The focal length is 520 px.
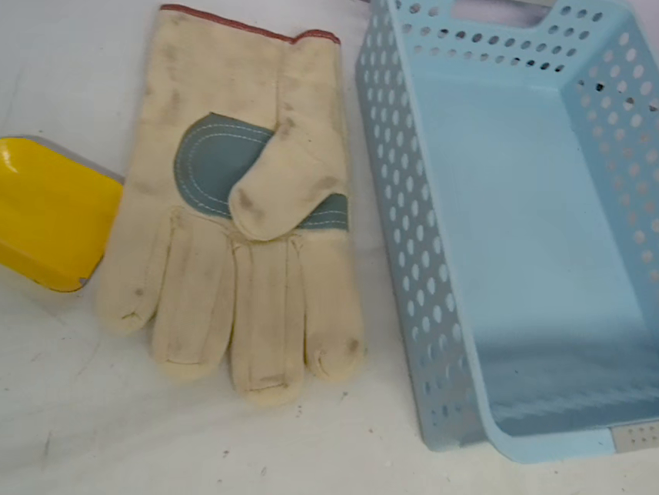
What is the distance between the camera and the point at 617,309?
1.214 ft

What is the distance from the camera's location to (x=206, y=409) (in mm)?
270

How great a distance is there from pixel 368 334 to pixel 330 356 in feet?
0.132

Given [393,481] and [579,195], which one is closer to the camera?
[393,481]

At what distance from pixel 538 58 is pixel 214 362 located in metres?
0.343

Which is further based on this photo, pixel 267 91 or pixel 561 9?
pixel 561 9

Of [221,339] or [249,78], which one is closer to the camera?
[221,339]

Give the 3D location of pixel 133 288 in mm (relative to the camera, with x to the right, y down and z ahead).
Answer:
(-100, 20, 270)

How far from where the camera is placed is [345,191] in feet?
1.104

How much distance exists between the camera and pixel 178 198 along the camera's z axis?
1.011 feet

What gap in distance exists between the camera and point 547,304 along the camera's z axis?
357 millimetres

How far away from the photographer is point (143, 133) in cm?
32.0

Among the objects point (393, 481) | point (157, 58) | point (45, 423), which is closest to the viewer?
point (45, 423)

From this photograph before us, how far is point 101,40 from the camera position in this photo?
1.171ft

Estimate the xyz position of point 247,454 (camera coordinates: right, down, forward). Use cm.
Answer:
(-4.2, 10.1, 26.5)

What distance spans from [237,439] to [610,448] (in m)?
0.180

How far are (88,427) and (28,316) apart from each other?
0.206ft

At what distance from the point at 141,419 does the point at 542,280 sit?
0.901ft

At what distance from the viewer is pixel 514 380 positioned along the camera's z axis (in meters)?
0.323

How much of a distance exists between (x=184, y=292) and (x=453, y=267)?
142 millimetres

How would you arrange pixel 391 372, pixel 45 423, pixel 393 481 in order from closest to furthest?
pixel 45 423
pixel 393 481
pixel 391 372

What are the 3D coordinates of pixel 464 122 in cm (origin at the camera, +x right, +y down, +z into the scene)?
(10.8, -9.2, 41.2)

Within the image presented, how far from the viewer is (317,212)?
12.83 inches
